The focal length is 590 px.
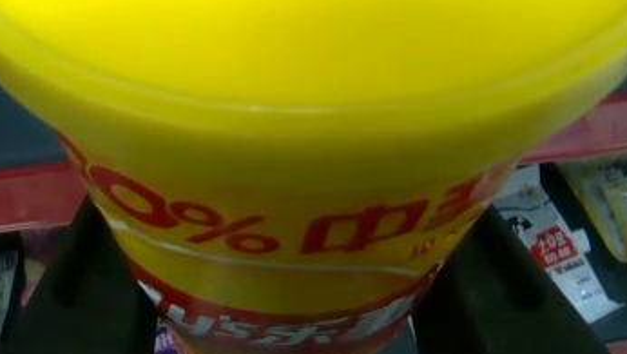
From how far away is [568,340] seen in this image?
77mm

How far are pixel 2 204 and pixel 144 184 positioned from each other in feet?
1.087

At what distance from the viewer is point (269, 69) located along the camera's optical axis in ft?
0.140

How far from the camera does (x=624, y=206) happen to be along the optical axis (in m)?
0.881

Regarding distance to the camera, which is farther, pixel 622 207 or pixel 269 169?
pixel 622 207

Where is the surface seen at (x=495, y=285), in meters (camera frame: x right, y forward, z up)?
(0.024, 0.083, -0.014)

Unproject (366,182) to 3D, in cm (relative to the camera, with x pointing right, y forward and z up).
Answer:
(0.4, 4.5, 0.0)

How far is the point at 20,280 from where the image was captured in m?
0.726

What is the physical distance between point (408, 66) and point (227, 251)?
25 millimetres

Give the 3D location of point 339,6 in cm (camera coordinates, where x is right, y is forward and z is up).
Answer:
(0.2, 4.6, 1.3)

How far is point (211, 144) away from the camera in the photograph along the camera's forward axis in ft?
0.136

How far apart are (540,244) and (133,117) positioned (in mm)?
816

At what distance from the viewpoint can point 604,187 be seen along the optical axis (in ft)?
2.959

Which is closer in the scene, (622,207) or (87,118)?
(87,118)

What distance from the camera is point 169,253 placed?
61 millimetres

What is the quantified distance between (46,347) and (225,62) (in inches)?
1.90

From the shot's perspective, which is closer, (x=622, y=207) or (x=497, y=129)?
(x=497, y=129)

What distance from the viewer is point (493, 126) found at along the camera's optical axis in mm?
45

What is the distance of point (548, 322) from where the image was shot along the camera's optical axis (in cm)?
7.9
